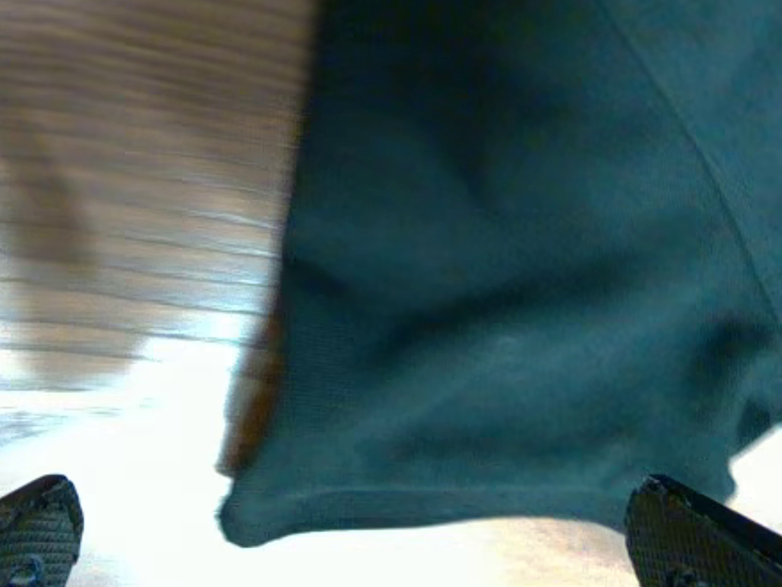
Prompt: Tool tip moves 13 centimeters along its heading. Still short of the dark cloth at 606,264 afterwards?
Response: no

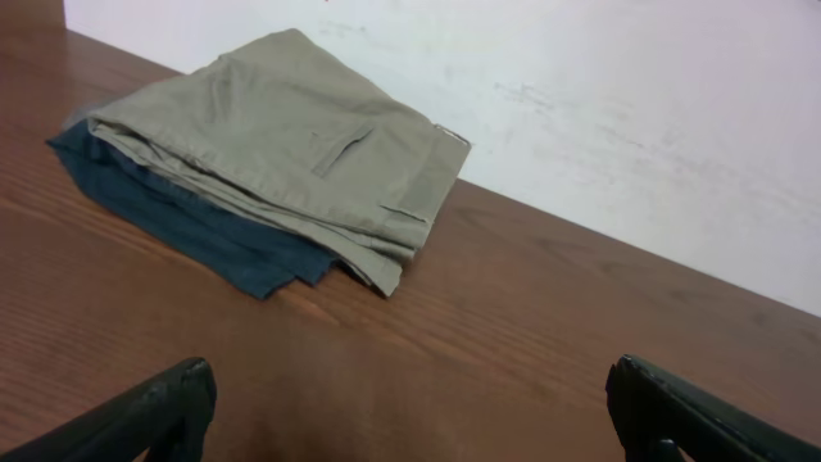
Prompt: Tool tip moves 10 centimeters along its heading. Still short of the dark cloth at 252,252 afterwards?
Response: yes

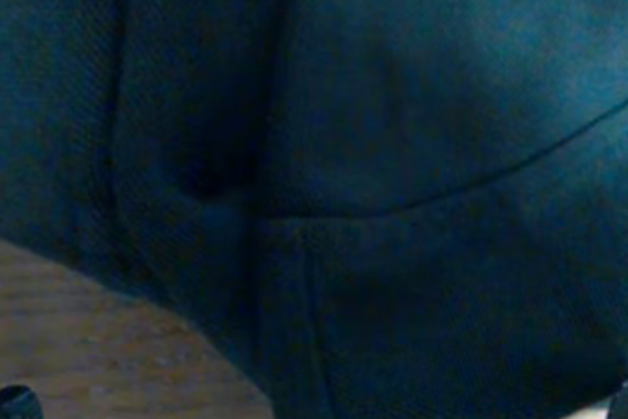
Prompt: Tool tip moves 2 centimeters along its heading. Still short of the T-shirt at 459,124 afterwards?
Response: yes

